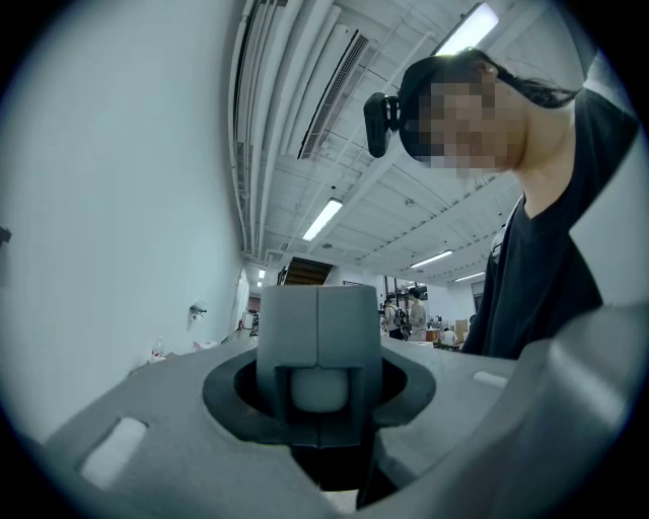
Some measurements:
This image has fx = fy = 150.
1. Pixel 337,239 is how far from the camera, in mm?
3463 mm.
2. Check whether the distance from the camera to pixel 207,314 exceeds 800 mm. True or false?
True.
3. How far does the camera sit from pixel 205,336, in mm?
1698 mm.
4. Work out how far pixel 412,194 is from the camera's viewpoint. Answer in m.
2.032 m.
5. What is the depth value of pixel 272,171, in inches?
59.5 in.
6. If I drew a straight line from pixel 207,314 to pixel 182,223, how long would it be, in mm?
1451 mm.
